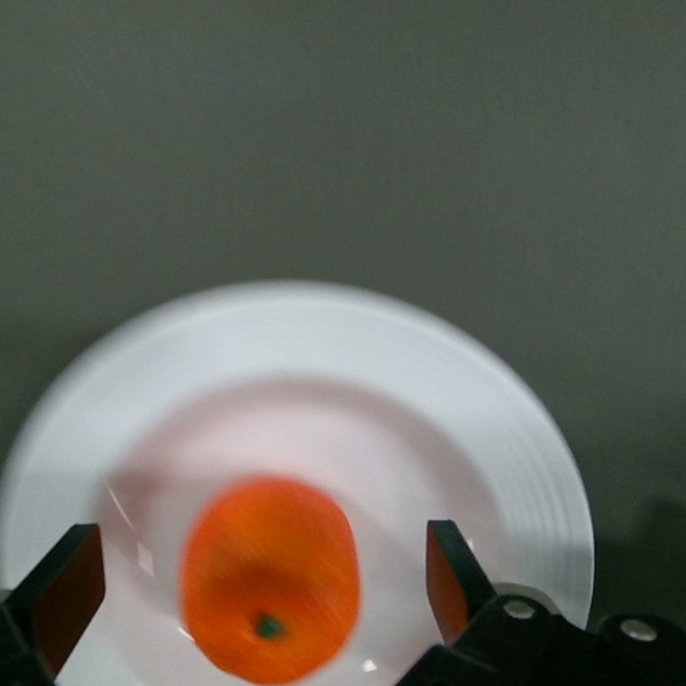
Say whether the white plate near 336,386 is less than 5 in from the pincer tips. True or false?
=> true
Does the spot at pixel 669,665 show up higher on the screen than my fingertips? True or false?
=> false
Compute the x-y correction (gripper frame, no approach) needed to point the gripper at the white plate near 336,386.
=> right: 0.9 in and up: 1.7 in
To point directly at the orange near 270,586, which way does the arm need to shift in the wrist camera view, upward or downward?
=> down
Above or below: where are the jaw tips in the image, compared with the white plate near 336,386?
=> below
